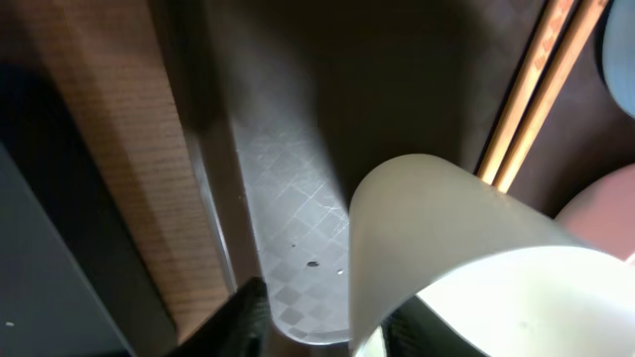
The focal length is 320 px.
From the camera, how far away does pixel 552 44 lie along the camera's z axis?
129 millimetres

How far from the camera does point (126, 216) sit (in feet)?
0.48

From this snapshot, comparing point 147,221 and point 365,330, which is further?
point 147,221

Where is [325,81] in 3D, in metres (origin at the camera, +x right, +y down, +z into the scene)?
(0.002, -0.039, 0.129)

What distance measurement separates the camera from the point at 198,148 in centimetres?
13.5

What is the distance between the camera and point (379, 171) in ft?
0.47

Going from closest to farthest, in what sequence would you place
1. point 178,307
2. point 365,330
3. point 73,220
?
point 365,330 → point 73,220 → point 178,307

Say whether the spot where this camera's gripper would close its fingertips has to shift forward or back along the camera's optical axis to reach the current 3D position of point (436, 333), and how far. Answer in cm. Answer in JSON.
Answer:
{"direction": "back", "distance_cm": 3.5}

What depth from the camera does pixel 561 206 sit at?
174mm

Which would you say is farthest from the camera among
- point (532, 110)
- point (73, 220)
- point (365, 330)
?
point (532, 110)

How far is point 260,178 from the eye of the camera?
14.4 centimetres

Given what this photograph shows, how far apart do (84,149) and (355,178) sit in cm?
11.4

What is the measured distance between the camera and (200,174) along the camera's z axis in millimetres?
140

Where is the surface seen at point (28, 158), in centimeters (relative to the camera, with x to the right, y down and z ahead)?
(-9.1, -0.7, 10.0)

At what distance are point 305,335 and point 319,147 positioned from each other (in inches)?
4.87

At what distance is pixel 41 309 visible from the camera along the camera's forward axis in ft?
0.53

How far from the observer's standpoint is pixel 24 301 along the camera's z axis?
159 millimetres

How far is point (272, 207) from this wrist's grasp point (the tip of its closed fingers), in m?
0.06

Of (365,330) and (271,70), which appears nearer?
(365,330)

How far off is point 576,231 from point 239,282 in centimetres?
17.2

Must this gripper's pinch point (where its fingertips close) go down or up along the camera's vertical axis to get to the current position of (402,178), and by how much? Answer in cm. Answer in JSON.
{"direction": "up", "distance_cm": 3.4}

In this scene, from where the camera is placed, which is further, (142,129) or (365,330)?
(142,129)

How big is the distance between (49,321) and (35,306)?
0.038 feet

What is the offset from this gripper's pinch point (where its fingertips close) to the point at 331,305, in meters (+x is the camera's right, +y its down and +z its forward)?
(0.008, 0.040, 0.093)

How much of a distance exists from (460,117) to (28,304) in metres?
0.23

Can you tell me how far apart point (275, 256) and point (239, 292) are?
0.09 m

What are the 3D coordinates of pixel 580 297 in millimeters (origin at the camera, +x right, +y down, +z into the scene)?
(78, 35, 96)
